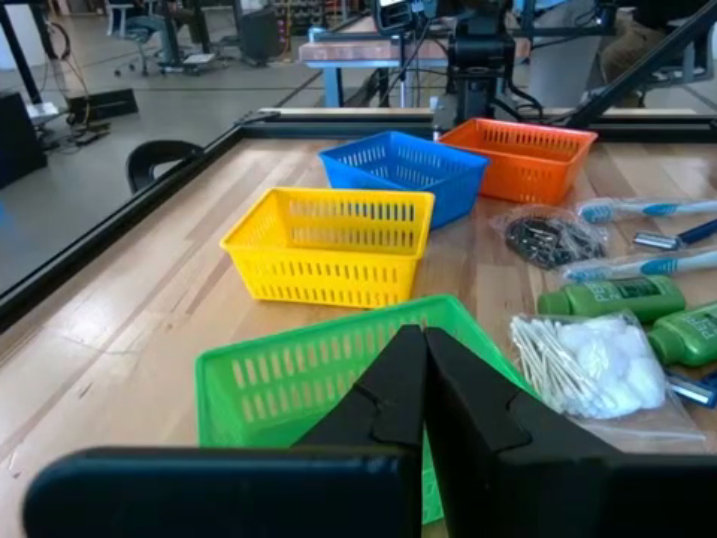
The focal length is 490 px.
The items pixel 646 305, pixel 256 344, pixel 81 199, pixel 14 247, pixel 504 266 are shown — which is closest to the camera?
pixel 256 344

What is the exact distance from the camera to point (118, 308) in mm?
409

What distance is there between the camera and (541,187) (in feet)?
1.677

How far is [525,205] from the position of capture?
523mm

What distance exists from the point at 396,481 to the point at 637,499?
0.018 m

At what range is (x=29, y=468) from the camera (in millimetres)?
280

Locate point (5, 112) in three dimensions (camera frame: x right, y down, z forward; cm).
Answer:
(-231.5, -102.4, 324.1)

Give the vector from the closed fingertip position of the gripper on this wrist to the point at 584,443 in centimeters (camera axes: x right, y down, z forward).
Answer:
(1.3, 0.1, -5.2)

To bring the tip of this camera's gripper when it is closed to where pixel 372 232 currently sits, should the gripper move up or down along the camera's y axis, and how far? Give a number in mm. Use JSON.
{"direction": "up", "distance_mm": 54}

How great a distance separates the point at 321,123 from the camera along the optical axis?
79.4cm

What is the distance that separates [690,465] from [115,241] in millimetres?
555

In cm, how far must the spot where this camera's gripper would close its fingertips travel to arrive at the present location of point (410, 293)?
29.3

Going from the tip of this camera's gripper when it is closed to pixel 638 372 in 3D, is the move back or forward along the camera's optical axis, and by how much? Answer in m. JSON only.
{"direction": "forward", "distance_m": 0.167}

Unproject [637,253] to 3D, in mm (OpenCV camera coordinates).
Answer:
(255, -14, 430)

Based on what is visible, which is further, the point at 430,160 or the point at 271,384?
the point at 430,160

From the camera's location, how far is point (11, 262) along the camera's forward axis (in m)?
2.369

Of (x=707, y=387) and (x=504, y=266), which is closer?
(x=707, y=387)

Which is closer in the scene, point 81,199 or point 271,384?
point 271,384

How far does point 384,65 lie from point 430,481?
5.816 feet

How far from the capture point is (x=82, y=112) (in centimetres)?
398.3

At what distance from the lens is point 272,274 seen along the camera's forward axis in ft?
1.234

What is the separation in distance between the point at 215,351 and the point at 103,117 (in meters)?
4.630

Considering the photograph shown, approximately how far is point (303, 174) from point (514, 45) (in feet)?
1.083

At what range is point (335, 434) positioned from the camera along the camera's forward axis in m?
0.061

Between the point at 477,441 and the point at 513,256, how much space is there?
1.309 feet

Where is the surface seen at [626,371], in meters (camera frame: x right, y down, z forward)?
(0.158, 0.060, 0.277)

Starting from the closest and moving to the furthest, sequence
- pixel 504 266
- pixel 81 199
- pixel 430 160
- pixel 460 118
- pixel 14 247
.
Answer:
pixel 504 266 < pixel 430 160 < pixel 460 118 < pixel 14 247 < pixel 81 199
